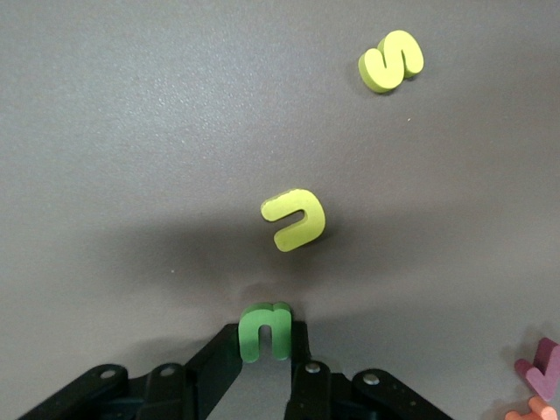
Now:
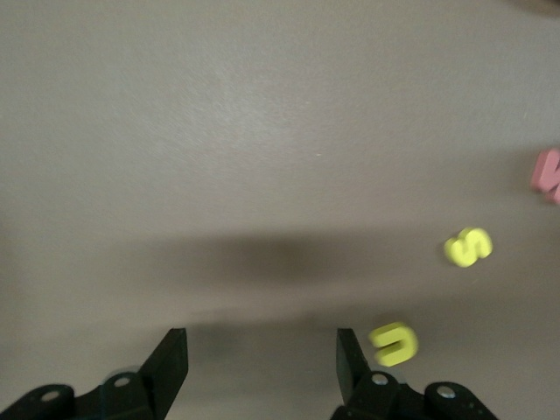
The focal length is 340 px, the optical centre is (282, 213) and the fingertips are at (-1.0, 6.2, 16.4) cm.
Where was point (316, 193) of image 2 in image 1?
out of view
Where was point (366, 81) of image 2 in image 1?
out of view
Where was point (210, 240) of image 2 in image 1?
out of view
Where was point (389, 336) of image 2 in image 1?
[286, 203]
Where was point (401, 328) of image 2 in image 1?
[302, 190]
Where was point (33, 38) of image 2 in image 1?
out of view
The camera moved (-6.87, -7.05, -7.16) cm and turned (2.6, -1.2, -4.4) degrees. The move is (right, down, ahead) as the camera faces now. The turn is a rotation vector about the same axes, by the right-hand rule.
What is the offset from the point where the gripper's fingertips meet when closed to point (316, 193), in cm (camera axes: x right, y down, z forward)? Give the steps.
Same point in image 1: out of view, so can't triangulate
Estimated depth: about 20.5 cm
Right of the camera = (x - centre x) * depth / focal length = (316 - 282) * 20.5 / 340 = 2.0 cm
Down from the camera = (y - centre y) * depth / focal length = (193 - 213) * 20.5 / 340 = -1.2 cm
From the fingertips = (right, down, depth) - fingertips = (2.0, -1.2, 20.5) - (-1.0, 6.2, 16.4) = (3.0, -7.4, 4.1) cm
Is that point where the fingertips would close? no
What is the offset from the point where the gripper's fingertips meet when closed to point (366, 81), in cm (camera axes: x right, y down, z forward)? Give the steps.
Same point in image 1: out of view, so can't triangulate
Estimated depth: about 20.2 cm
Right of the camera = (x - centre x) * depth / focal length = (366 - 282) * 20.2 / 340 = 5.0 cm
Down from the camera = (y - centre y) * depth / focal length = (81 - 213) * 20.2 / 340 = -7.8 cm
From the fingertips = (right, down, depth) - fingertips = (5.0, -7.8, 20.2) - (-1.0, 6.2, 16.4) = (6.0, -14.0, 3.8) cm
Is that point where the fingertips would close? no
